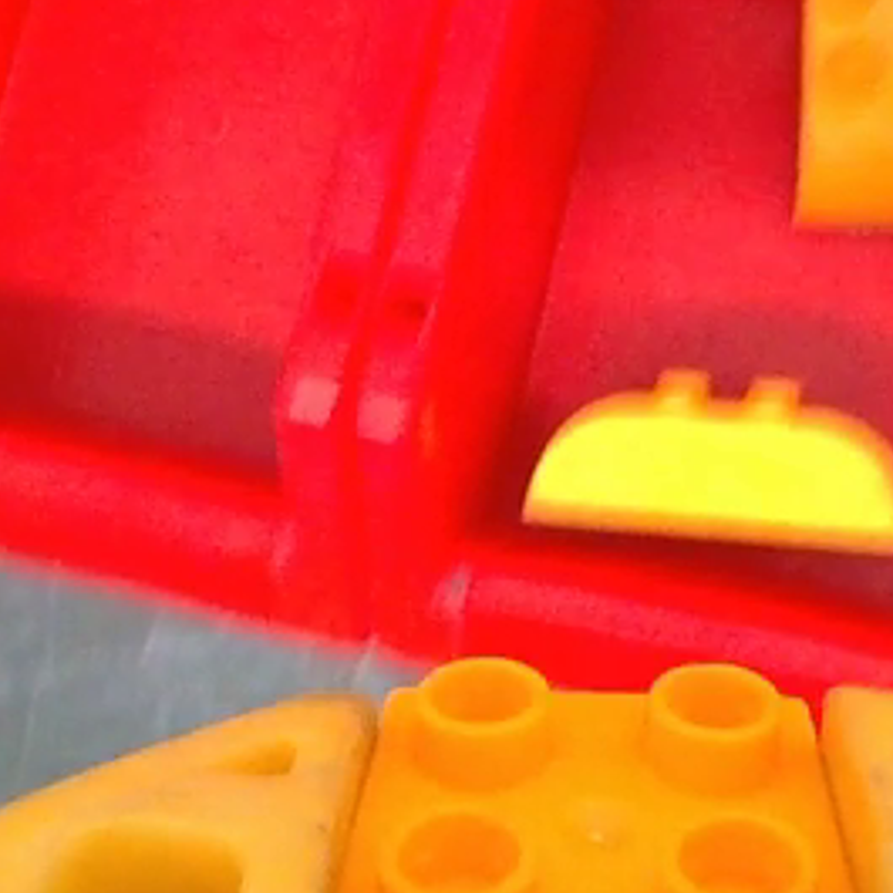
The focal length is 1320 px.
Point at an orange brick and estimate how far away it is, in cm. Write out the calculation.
Position in the image: (594, 817)
Opposite edges: (338, 872), (847, 872)
Apparent span = 847 - 338 = 509 px
Real span: about 2.8 cm
Depth = focal length * real span / apparent span = 1320 * 2.8 / 509 = 7.3 cm
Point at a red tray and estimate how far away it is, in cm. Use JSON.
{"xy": [28, 463], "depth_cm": 21.8}
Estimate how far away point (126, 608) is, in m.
0.259
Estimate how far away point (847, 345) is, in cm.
25.4
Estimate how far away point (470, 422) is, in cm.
21.1
